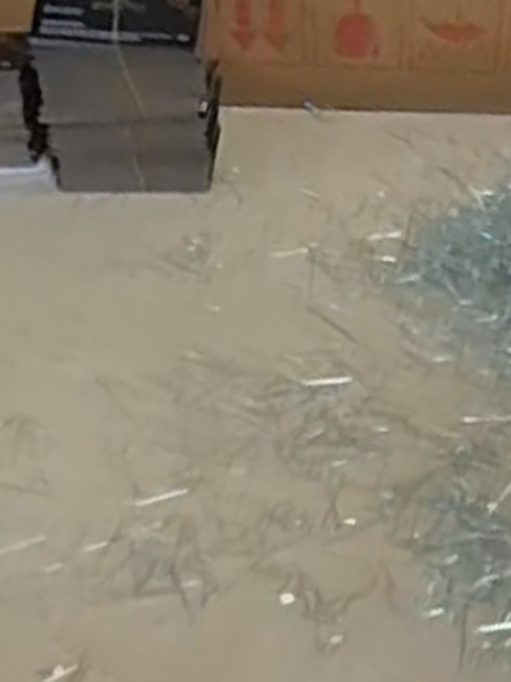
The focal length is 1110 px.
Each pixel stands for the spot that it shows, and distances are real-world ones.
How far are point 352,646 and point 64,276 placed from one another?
12.17 inches

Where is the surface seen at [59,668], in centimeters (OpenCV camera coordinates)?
(-7.9, 13.3, 47.1)

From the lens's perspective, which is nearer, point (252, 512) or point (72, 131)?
point (252, 512)

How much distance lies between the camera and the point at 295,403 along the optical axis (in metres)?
0.578

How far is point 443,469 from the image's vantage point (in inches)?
21.20

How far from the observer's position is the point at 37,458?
1.852 feet

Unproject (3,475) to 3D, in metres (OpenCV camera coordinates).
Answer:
(-0.120, 0.064, 0.555)

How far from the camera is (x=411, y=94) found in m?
0.830

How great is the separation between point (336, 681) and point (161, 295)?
0.272m

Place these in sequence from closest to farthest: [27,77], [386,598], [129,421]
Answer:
[386,598] < [129,421] < [27,77]

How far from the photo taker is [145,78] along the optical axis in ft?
2.182

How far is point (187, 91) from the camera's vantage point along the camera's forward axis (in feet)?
2.212

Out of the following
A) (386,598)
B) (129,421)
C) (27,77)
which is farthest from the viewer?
(27,77)

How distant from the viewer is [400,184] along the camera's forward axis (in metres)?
0.733

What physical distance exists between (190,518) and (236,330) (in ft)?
0.439

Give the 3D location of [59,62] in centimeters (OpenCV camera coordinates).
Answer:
(-11.6, -16.6, 66.5)

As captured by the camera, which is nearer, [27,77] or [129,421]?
[129,421]

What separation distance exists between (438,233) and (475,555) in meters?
0.211

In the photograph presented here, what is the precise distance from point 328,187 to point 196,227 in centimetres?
9.6

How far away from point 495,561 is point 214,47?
0.462 metres

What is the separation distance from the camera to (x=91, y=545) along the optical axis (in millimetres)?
521

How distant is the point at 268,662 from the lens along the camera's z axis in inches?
18.27

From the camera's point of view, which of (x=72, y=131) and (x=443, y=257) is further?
(x=72, y=131)
